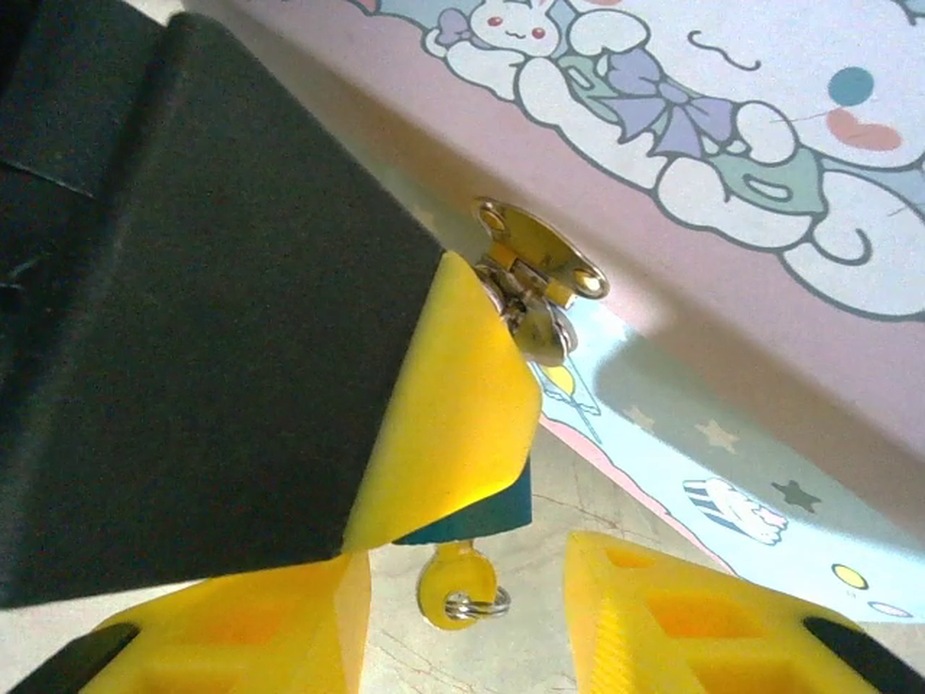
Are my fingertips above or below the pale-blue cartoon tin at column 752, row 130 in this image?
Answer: The fingertips appear below the pale-blue cartoon tin at column 752, row 130 in the image.
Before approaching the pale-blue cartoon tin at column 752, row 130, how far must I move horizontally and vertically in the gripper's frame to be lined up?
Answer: Go 1.6 inches to the right and 2.5 inches up.
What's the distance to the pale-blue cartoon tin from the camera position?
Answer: Depth: 3.2 inches.
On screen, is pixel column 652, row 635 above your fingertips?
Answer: No.
